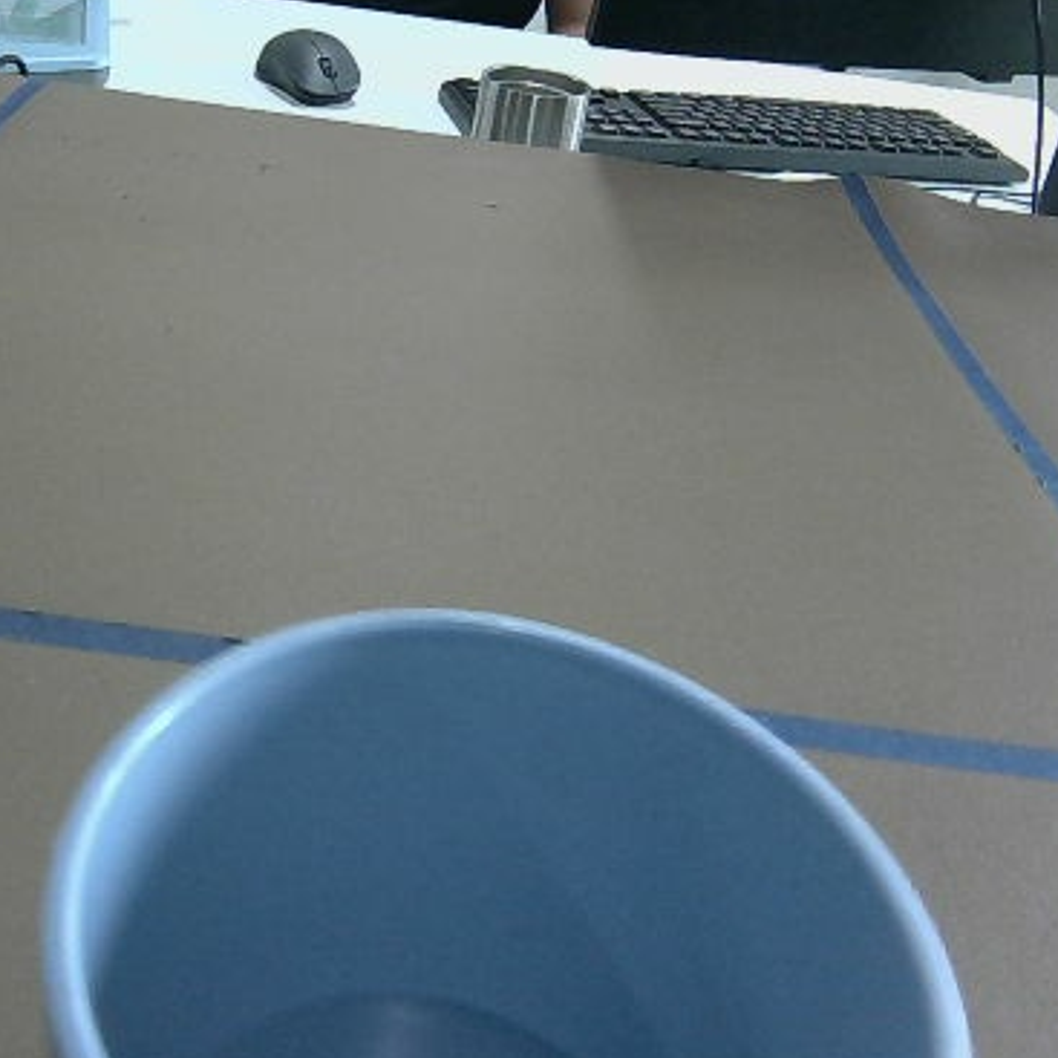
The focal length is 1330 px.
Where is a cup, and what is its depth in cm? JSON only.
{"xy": [405, 843], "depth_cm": 16.1}
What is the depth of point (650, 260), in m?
0.540
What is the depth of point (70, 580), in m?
0.315
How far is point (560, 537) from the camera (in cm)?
35.6
